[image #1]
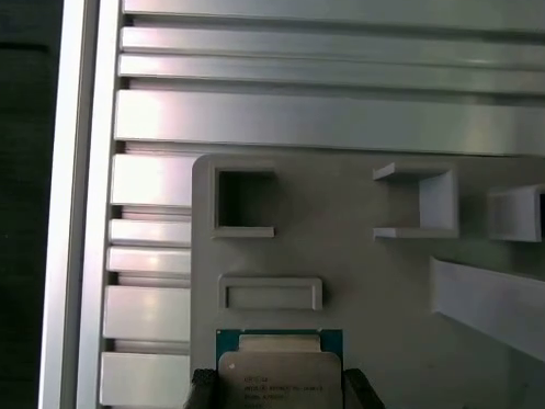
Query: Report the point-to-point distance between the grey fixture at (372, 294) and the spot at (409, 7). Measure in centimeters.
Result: 17.8
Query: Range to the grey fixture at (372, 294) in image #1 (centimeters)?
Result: 25.6
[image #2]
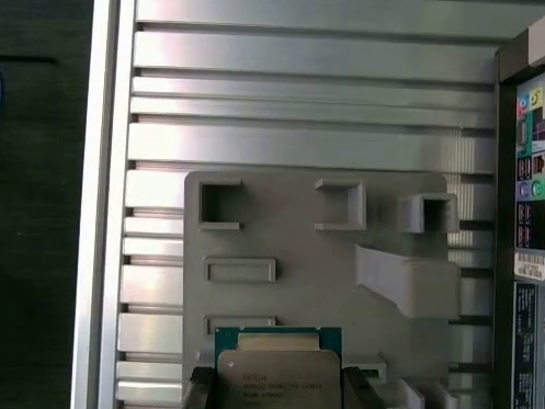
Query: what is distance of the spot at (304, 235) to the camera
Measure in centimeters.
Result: 35.7
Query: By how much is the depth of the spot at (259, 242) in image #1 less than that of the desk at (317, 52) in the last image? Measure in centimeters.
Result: 11.4
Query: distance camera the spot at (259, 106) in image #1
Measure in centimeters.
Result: 26.4
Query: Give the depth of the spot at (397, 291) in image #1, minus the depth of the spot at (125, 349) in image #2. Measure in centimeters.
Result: -10.0
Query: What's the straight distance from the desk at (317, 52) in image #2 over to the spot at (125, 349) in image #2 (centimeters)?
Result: 29.7
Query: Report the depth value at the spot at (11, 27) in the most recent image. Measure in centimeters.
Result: 121.8
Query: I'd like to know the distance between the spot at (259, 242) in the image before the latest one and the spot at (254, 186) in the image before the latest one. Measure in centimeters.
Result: 3.3
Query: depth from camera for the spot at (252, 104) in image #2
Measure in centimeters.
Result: 36.6
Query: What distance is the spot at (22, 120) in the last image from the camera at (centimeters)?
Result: 120.8
